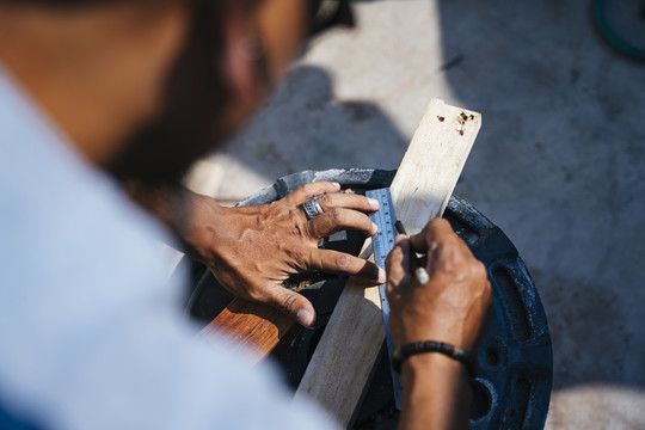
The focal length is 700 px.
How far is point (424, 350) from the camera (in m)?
0.577
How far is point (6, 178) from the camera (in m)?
0.390
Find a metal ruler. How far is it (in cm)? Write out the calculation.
Position in the image: (380, 257)
Opposite edges: (380, 190), (399, 410)
Size in the image = √((399 − 380)² + (410 − 190)²) = 221 px
Physical size ≈ 22.7 cm
Distance from the camera = focal length × physical size ÷ size in the image = 700 × 22.7 ÷ 221 = 71.9 cm
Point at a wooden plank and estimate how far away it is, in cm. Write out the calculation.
Position in the image: (363, 300)
Opposite edges: (323, 407), (456, 109)
Size in the image = √((456 − 323)² + (407 − 109)²) = 326 px
Physical size ≈ 32.4 cm
Distance from the camera = focal length × physical size ÷ size in the image = 700 × 32.4 ÷ 326 = 69.6 cm
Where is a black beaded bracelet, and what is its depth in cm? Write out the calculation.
Position in the image: (432, 348)
Opposite edges: (392, 352), (473, 358)
Size in the image = √((473 − 392)² + (358 − 352)²) = 81 px
Physical size ≈ 6.7 cm
Distance from the camera = focal length × physical size ÷ size in the image = 700 × 6.7 ÷ 81 = 57.9 cm
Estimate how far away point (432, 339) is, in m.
0.582
